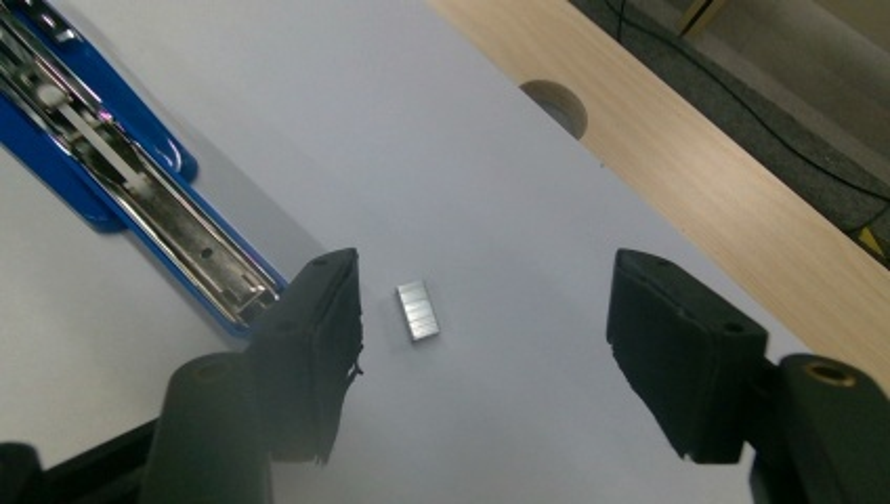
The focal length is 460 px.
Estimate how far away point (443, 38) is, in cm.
25.5
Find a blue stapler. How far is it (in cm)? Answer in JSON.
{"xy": [82, 131], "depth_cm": 17.2}
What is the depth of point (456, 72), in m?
0.249
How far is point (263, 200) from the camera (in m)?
0.207
